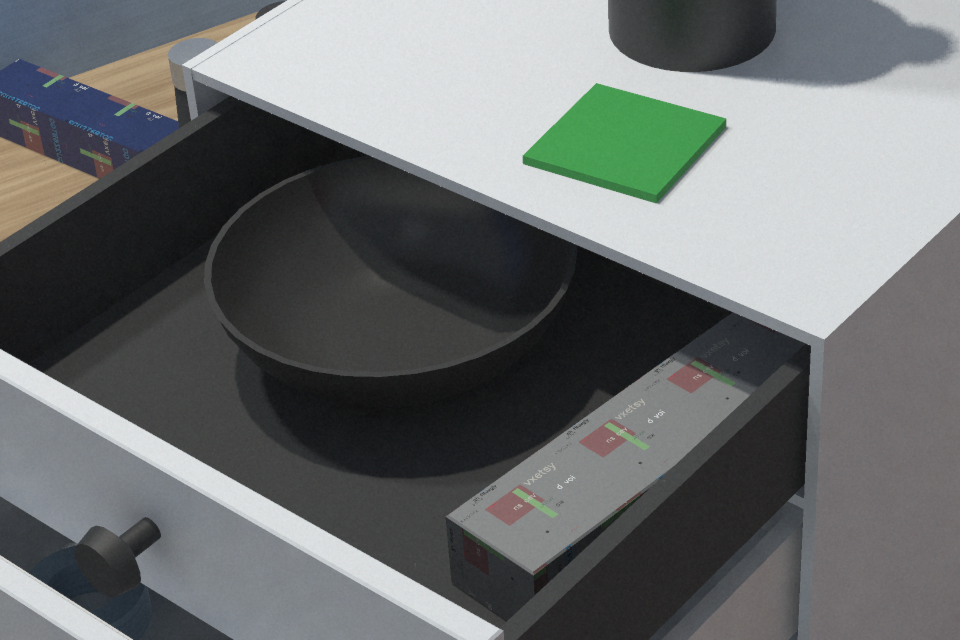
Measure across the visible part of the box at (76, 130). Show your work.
Physical size ≈ 5.7 cm
Opposite edges: (64, 163), (93, 88)
Size in pixels = √((93 - 64)² + (163 - 88)²) = 80 px
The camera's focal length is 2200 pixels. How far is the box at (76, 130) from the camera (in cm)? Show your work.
Depth = focal length × physical size / size in pixels = 2200 × 5.7 / 80 = 156.8 cm
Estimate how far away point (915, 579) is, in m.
0.996
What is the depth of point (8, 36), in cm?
161.0
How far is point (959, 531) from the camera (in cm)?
101.9
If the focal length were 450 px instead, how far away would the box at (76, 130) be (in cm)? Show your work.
Depth = focal length × physical size / size in pixels = 450 × 5.7 / 80 = 32.1 cm
